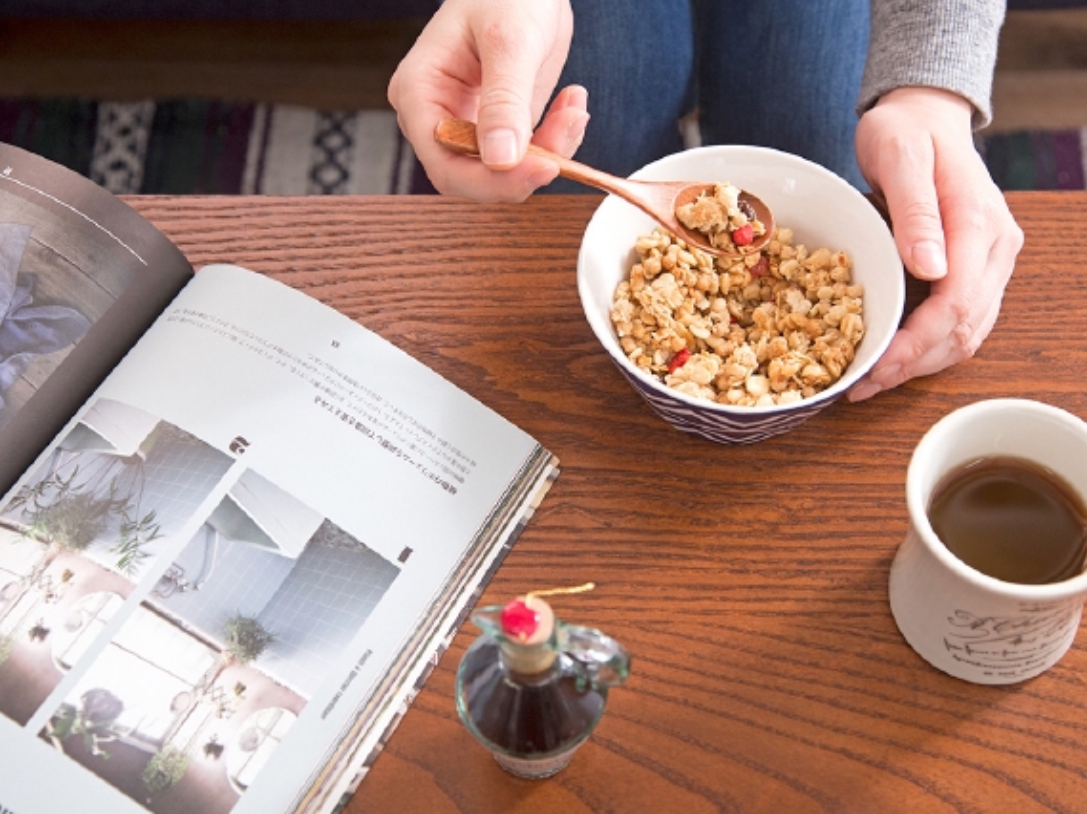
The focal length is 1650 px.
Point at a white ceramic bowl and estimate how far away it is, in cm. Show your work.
Location: (791, 211)
Edges: (585, 314), (891, 241)
Span in pixels = √((891 − 585)² + (314 − 241)²) = 315 px
Actual span ≈ 12.8 cm
Depth = focal length × actual span / span in pixels = 1650 × 12.8 / 315 = 67.0 cm
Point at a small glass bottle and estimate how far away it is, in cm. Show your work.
Location: (535, 685)
Edges: (516, 774), (551, 608)
Span in pixels = √((551 − 516)² + (774 − 608)²) = 170 px
Actual span ≈ 5.8 cm
Depth = focal length × actual span / span in pixels = 1650 × 5.8 / 170 = 56.3 cm
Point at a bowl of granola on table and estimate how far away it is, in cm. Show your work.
Location: (745, 302)
Edges: (589, 318), (902, 276)
Span in pixels = √((902 − 589)² + (318 − 276)²) = 316 px
Actual span ≈ 12.8 cm
Depth = focal length × actual span / span in pixels = 1650 × 12.8 / 316 = 66.8 cm
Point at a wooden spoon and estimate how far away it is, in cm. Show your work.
Location: (631, 192)
Edges: (436, 127), (772, 234)
Span in pixels = √((772 − 436)² + (234 − 127)²) = 353 px
Actual span ≈ 14.3 cm
Depth = focal length × actual span / span in pixels = 1650 × 14.3 / 353 = 66.8 cm
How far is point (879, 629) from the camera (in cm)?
62.7
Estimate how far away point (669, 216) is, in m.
0.668
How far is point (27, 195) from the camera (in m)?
0.678
